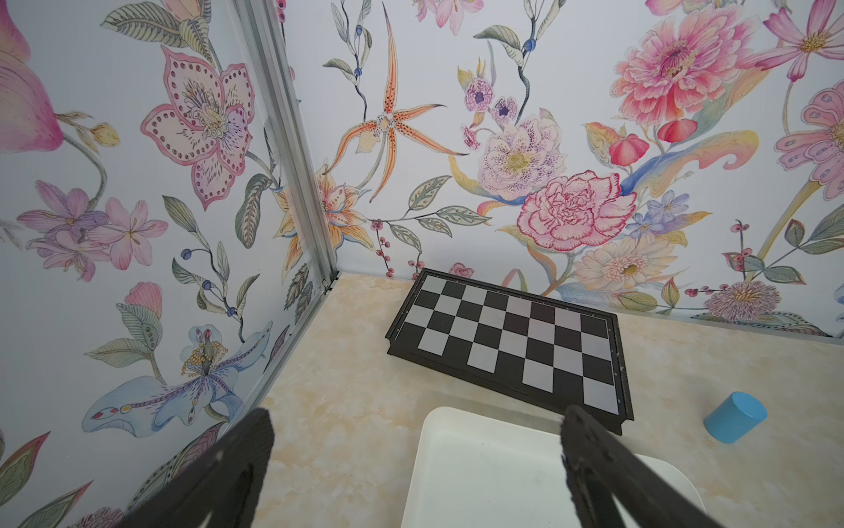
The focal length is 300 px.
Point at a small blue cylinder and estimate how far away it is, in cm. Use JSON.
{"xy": [743, 411], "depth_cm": 31.9}
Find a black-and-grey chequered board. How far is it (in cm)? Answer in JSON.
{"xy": [534, 347], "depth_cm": 41.0}
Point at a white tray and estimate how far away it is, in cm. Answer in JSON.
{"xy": [488, 479], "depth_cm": 32.4}
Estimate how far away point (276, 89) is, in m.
0.415
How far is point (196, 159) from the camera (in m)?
0.336
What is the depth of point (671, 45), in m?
0.323
